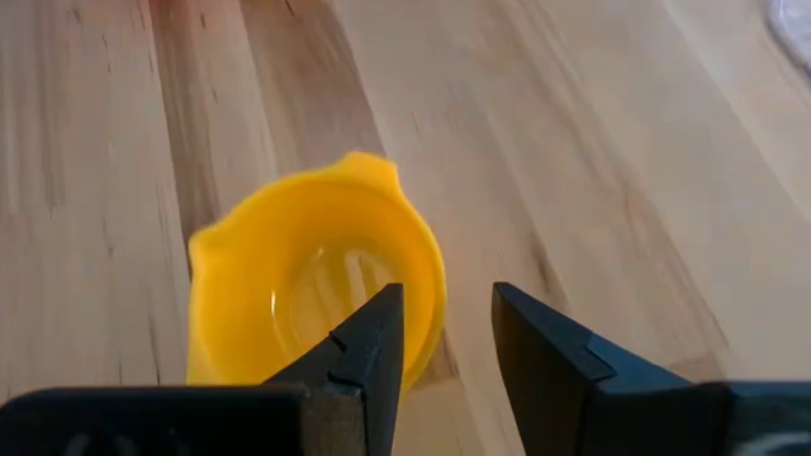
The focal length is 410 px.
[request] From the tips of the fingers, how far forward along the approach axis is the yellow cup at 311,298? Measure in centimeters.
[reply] 3.5 centimeters more.
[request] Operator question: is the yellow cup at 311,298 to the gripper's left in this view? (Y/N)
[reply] Y
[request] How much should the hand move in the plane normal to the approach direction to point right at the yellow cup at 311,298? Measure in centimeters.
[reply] The gripper should go 4.8 centimeters left and 2.0 centimeters down.
